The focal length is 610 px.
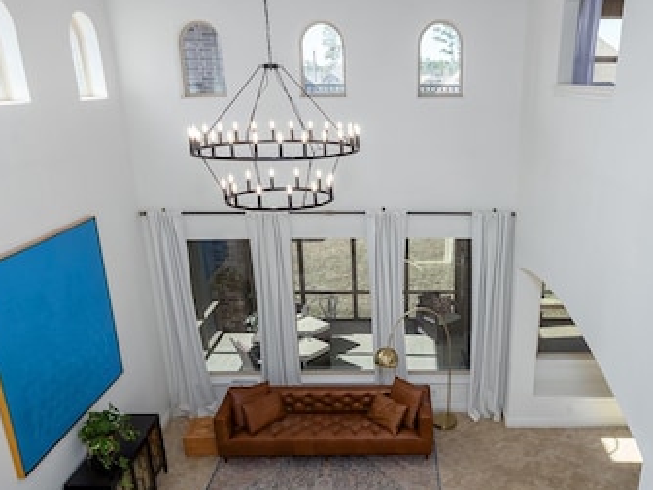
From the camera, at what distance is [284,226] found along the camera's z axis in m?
8.00

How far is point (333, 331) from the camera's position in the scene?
8.80 m

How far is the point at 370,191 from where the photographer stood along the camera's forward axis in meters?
7.79

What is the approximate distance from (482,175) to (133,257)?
4.49 metres

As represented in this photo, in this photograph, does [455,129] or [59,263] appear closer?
[59,263]

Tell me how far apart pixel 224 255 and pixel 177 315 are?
1.01 meters

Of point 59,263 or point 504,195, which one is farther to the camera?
point 504,195

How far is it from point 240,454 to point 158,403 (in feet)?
5.11

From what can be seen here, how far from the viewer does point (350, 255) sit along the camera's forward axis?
327 inches

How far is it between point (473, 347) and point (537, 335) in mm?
877

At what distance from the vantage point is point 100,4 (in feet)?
24.4

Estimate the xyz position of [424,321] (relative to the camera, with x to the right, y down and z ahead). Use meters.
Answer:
(1.42, 1.11, 8.53)

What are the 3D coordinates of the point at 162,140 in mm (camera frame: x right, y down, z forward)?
(-1951, -1251, 7901)

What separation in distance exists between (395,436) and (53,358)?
12.4ft

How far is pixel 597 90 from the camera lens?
4.55 meters

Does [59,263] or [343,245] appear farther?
[343,245]

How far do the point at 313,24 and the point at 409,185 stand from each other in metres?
2.20

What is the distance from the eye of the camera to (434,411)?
8.44 meters

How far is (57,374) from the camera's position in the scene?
6101 millimetres

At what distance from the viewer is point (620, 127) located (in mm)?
4123

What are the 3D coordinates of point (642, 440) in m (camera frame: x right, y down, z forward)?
(2.11, 1.31, 3.74)
